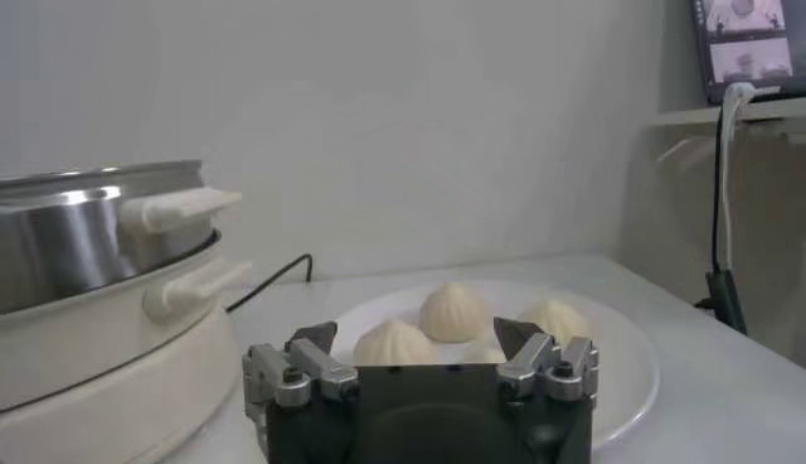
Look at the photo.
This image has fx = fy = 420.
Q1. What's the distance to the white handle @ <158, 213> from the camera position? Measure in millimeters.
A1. 277 millimeters

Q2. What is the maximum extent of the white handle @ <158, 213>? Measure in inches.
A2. 3.3 inches

